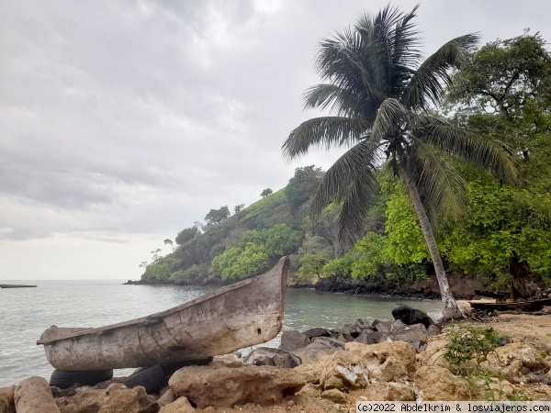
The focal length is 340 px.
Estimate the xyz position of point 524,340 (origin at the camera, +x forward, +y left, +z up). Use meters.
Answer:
(6.52, -4.78, -2.56)

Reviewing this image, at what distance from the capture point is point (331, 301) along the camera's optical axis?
2881cm

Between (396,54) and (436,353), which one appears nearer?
(436,353)

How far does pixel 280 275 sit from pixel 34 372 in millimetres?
9253

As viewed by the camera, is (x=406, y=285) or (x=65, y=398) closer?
(x=65, y=398)

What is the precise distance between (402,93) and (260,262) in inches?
1967

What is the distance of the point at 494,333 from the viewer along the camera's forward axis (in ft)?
17.9

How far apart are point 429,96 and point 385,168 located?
441 cm

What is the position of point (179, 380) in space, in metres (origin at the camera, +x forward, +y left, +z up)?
(4.35, 1.23, -2.22)

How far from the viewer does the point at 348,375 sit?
14.6 feet

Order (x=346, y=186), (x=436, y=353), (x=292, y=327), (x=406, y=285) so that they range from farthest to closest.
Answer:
(x=406, y=285) → (x=292, y=327) → (x=346, y=186) → (x=436, y=353)

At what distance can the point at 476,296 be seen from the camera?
24844 mm

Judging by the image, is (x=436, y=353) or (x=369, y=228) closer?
(x=436, y=353)

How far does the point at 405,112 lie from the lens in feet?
33.4

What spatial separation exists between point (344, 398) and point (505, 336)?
483cm

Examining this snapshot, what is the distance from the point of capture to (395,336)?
8.98 m

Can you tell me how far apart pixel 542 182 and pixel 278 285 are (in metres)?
14.5

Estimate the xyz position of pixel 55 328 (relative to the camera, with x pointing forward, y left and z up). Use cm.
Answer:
(703, 454, -251)

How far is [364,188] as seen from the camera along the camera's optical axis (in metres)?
12.5

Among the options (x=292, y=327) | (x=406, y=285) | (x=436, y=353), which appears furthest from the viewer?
(x=406, y=285)

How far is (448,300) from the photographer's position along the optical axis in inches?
456

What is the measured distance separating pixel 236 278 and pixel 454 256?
52497mm

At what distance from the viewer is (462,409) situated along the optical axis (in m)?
3.54
